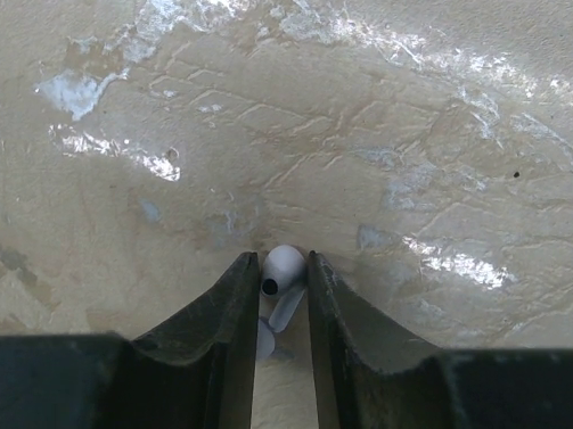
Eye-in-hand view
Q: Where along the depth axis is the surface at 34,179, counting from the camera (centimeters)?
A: Roughly 16.0 centimeters.
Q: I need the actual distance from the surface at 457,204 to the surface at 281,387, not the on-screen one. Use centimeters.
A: It comes to 9.1 centimeters.
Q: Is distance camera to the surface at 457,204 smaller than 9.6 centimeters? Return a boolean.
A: False
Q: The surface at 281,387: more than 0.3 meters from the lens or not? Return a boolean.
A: False
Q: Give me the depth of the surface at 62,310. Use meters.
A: It's roughly 0.172 meters from the lens.
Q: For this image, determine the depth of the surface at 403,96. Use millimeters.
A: 136 millimeters, roughly.
